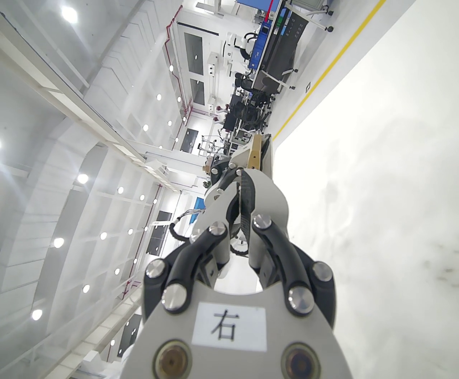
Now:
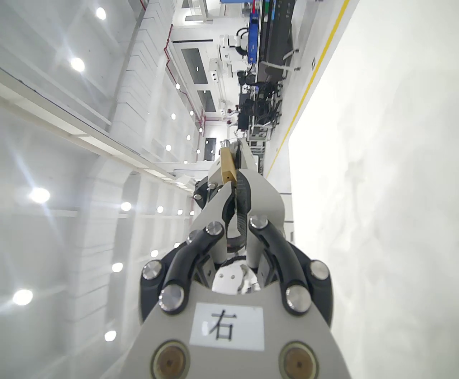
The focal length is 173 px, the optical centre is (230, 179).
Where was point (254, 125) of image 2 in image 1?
[240, 128]
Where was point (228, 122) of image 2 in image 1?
[215, 118]
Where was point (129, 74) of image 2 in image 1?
[123, 40]
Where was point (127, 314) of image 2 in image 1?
[60, 295]
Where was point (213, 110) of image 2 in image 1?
[202, 103]
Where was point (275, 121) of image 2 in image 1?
[260, 130]
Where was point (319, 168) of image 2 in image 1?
[299, 182]
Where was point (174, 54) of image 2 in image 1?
[175, 35]
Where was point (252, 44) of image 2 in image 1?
[257, 51]
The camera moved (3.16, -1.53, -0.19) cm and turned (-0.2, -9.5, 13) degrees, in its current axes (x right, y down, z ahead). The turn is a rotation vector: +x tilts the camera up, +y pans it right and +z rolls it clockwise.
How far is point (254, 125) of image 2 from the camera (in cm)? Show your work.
Same point in image 1: (240, 128)
Lens distortion: small
With the camera's turn undone = (240, 128) rotated by (0.2, 9.5, -13) degrees = (257, 122)
Shift in x = 257 - 254 = 3 px, too small to triangulate
Depth by eye ≈ 498.2 cm
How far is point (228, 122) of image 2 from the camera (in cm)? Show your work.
Same point in image 1: (215, 118)
Lens distortion: small
With the camera's turn undone = (215, 118) rotated by (0.2, 9.5, -13) degrees = (230, 119)
Shift in y = 119 - 122 = -3 px, too small to triangulate
Depth by eye ≈ 638.9 cm
